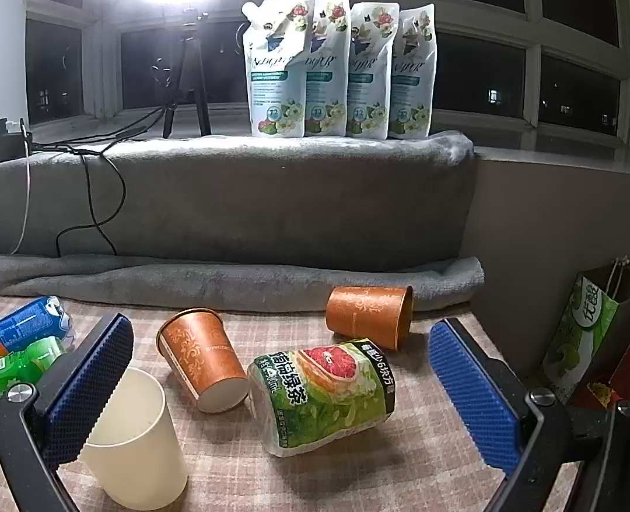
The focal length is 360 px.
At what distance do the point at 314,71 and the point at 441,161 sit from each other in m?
0.225

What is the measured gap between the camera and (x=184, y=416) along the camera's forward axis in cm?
28.3

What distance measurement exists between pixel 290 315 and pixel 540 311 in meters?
0.450

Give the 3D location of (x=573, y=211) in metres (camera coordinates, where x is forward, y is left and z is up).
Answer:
(0.466, -0.420, 0.057)

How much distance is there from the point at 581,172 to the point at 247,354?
0.547 meters

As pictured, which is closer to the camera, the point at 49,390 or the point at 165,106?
the point at 49,390

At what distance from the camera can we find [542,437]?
58mm

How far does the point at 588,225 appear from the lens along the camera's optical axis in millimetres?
480

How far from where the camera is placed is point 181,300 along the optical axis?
41.9 centimetres

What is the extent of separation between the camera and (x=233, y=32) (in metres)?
0.968

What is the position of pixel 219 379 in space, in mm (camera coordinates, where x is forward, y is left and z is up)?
(266, 73, -99)

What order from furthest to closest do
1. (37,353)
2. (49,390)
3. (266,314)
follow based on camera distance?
(266,314) > (37,353) > (49,390)

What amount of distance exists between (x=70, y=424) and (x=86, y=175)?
421 mm

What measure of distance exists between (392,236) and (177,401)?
319mm

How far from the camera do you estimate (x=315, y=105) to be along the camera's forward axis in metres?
0.493

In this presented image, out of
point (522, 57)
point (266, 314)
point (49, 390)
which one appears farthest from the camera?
point (522, 57)

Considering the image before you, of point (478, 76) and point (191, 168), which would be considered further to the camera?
point (478, 76)

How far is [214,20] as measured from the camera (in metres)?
0.915

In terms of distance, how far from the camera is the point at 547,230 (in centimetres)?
47.6

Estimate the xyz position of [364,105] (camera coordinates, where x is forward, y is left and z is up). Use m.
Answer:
(0.497, -0.078, 0.220)

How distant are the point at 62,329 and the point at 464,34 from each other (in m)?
1.336

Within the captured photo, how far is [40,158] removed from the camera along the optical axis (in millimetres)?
373

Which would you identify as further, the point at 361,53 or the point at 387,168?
the point at 361,53
